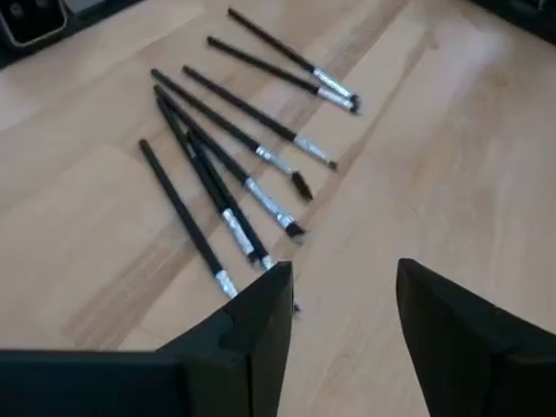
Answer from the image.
the dark handle at (194, 231) depth (from camera)	9in
fingertips to the smaller brush at (278, 213)	5in
